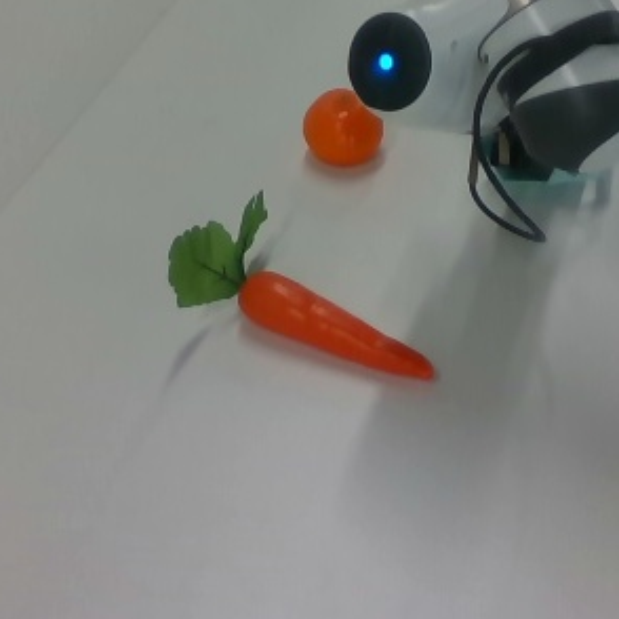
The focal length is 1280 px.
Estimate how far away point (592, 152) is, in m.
0.844
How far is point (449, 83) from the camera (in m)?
0.871
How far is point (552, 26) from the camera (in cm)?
84.7
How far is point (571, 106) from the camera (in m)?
0.836
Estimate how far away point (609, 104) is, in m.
0.827
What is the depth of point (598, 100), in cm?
83.0
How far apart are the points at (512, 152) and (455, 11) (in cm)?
27.2
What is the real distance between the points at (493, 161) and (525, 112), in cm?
24.1
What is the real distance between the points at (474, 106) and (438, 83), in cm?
6.9
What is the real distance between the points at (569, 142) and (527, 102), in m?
0.041
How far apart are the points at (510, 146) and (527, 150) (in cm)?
2.4
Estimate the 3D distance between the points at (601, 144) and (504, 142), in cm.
25.5
